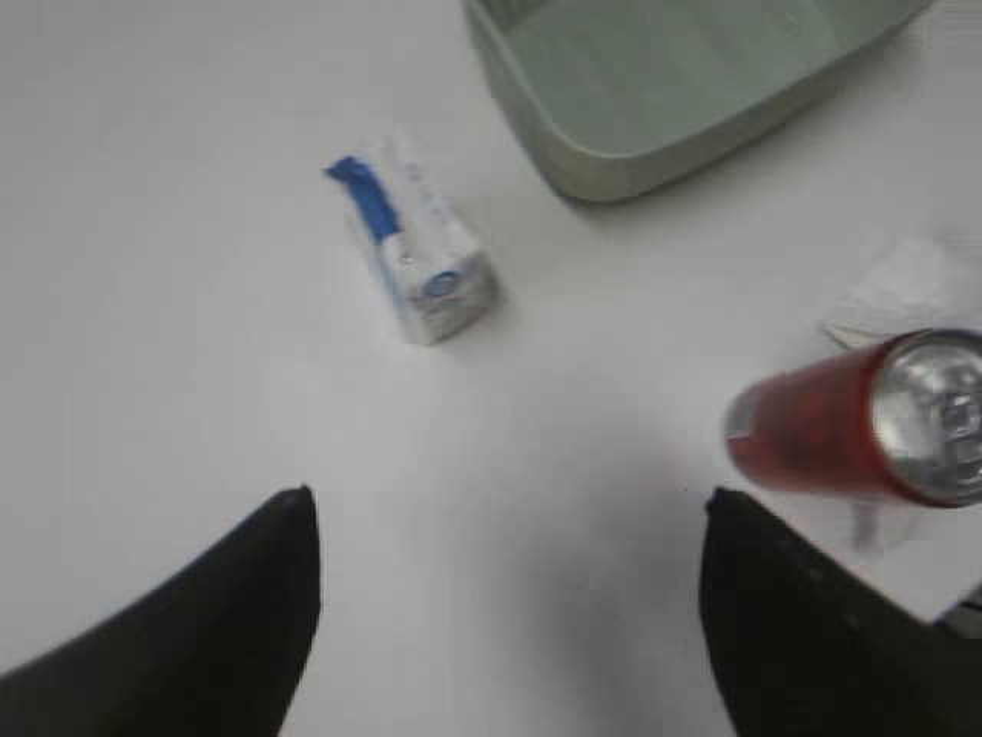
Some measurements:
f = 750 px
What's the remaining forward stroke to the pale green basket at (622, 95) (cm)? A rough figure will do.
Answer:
approx. 33 centimeters
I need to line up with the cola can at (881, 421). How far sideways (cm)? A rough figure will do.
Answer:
right by 12 centimeters
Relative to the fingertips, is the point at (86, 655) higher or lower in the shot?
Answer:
lower
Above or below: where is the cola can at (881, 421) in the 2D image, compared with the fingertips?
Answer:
above
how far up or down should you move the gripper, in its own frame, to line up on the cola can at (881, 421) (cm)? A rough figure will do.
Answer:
down by 3 centimeters
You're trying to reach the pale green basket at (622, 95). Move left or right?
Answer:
right
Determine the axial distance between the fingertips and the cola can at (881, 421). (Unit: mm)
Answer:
approx. 112 millimeters
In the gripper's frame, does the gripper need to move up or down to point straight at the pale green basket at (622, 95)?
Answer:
up
